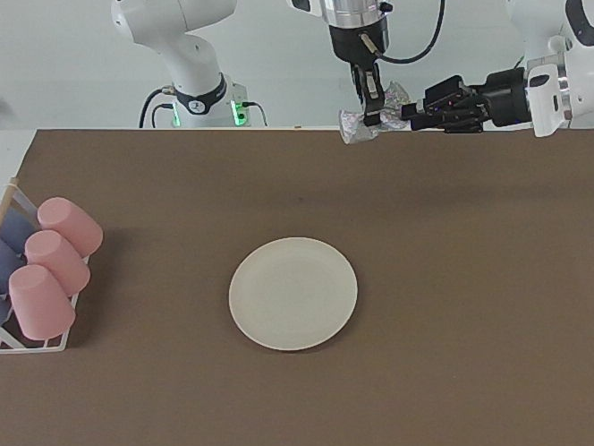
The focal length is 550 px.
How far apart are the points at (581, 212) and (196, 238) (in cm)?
76.8
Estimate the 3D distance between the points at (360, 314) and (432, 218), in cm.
26.2
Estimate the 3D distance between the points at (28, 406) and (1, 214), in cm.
30.9
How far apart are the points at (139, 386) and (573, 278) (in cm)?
78.5
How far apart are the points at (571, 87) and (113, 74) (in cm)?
165.2
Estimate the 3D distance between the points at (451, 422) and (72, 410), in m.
0.600
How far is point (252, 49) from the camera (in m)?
1.792
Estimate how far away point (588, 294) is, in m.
1.005
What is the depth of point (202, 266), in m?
1.027
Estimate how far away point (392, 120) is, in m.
0.798
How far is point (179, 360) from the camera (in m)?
0.919
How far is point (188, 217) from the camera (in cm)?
109.5
